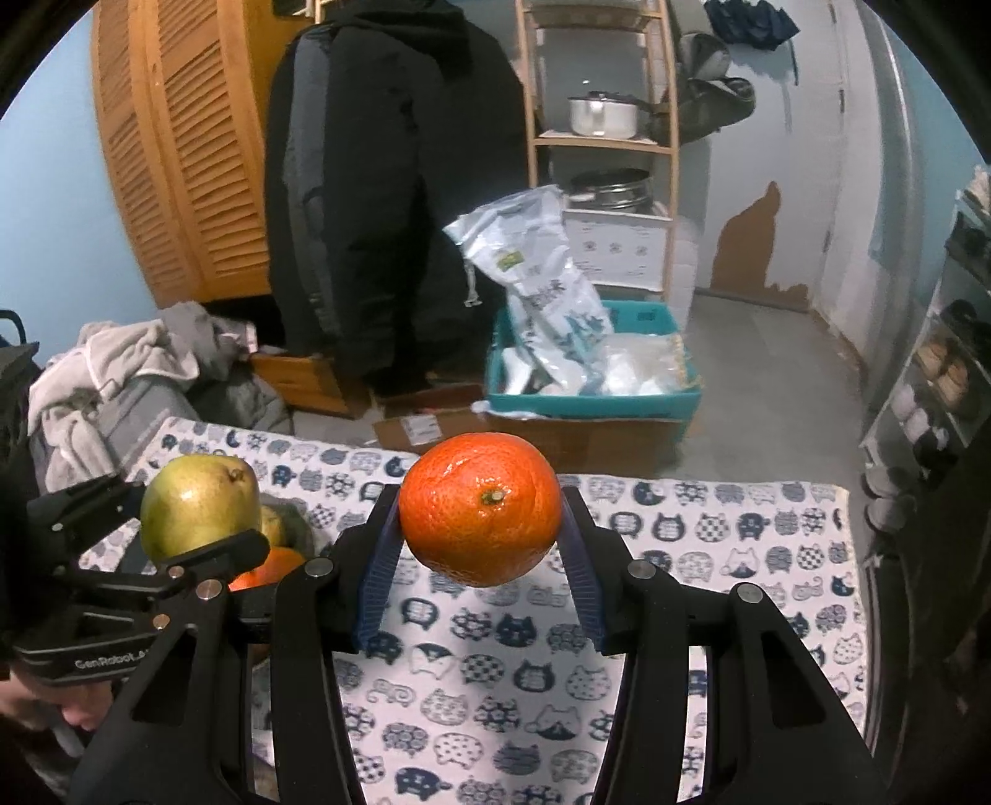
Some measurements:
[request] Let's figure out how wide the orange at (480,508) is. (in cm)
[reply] 4.4 centimetres
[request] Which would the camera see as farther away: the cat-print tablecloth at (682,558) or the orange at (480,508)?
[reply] the cat-print tablecloth
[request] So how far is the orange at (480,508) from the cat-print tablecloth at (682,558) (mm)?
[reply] 368 millimetres
